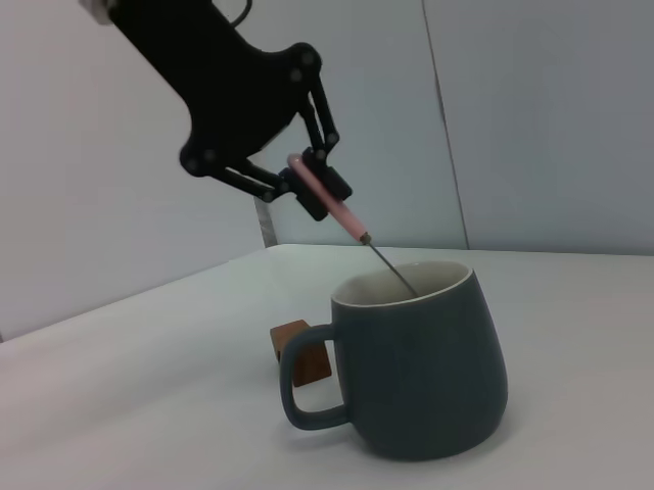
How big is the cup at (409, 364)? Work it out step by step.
Real size ≈ 12.2 cm
Opposite edges: (281, 395), (499, 343)
Size in the image = √((499 - 281)² + (395 - 343)²) = 224 px
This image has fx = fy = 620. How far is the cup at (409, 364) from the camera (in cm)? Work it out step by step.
Depth = focal length · real size / size in the image = 620 · 12.2 / 224 = 33.8 cm
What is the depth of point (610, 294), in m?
0.497
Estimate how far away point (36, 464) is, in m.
0.424
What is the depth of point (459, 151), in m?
0.693
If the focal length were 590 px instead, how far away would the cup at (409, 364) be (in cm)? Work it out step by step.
Depth = focal length · real size / size in the image = 590 · 12.2 / 224 = 32.1 cm
